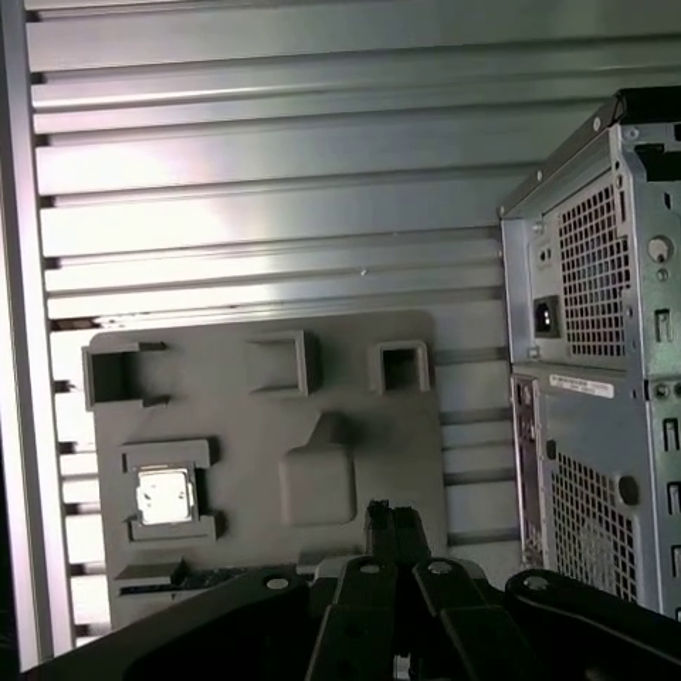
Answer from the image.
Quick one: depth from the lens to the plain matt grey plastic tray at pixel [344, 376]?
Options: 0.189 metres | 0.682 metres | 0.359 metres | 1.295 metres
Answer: 0.359 metres
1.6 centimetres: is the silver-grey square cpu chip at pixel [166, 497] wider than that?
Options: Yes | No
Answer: Yes
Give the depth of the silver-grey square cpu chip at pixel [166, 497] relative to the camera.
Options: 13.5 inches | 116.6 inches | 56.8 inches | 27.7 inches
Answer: 13.5 inches
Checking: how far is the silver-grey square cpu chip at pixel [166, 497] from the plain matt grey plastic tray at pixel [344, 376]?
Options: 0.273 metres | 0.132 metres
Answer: 0.132 metres
